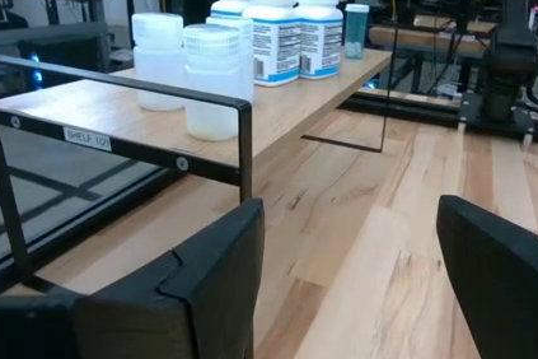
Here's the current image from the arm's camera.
**Question:** Within 2.3 centimeters, is the end effector aimed at the white bottle located at <318, 13>?
**Answer:** no

**Question:** What's the depth of the white bottle located at <318, 13> in this frame (centimetres)? Just the number.
**Answer:** 37.0

